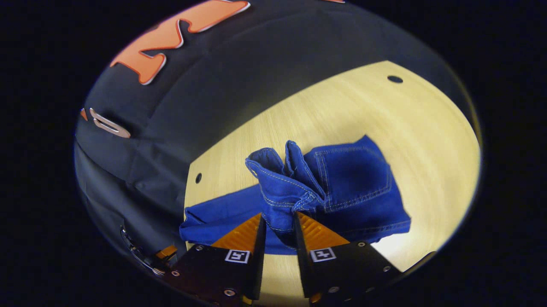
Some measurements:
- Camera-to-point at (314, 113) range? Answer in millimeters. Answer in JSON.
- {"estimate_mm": 320}
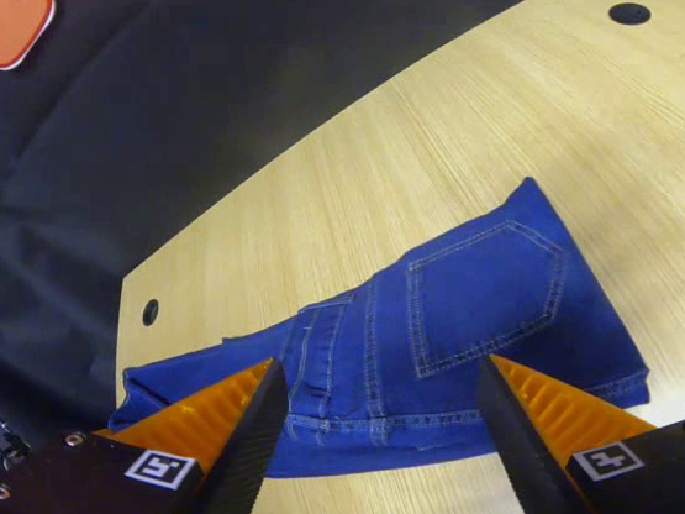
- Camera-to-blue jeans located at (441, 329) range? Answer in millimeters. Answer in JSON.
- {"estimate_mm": 242}
